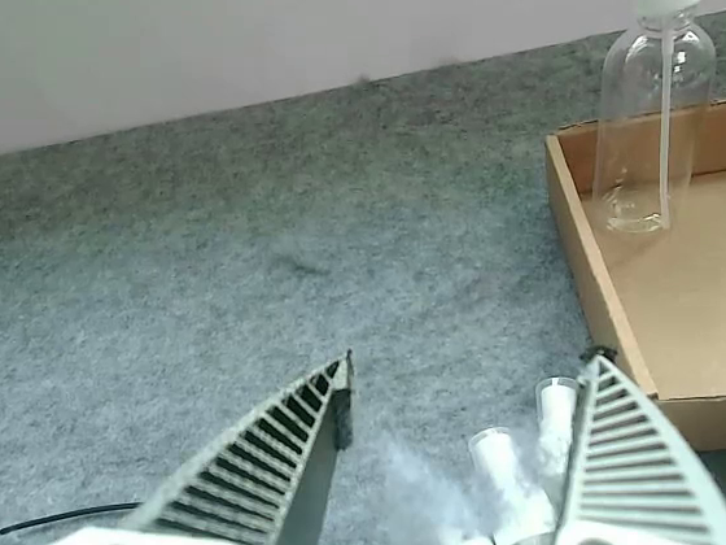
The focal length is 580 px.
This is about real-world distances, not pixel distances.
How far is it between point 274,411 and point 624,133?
0.684 feet

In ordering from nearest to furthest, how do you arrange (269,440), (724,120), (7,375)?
(269,440)
(724,120)
(7,375)

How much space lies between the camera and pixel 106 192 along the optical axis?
1.362 feet

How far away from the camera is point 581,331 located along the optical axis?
25.5 cm

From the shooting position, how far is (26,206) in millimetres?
426

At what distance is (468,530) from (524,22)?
13.52 inches

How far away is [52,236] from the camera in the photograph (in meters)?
0.392

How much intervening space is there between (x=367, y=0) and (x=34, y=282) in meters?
0.283

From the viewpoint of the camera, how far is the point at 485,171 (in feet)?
1.125

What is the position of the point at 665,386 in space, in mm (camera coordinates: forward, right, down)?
(229, 119, 45)

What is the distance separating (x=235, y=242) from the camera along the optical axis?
348mm

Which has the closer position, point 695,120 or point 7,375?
point 695,120

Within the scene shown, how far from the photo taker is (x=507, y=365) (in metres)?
0.252

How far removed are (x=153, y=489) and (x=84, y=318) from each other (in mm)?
125

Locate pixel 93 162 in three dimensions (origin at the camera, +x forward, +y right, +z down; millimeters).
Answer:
(446, -203, -82)

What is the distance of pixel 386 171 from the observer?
0.364 meters

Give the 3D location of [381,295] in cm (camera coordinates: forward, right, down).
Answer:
(29.4, 0.9, 1.1)

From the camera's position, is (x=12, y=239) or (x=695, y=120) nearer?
(x=695, y=120)

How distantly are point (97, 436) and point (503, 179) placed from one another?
249mm

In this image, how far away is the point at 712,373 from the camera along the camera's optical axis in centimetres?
22.8

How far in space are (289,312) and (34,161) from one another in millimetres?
297

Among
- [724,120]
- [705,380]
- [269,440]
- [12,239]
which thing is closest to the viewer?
[269,440]
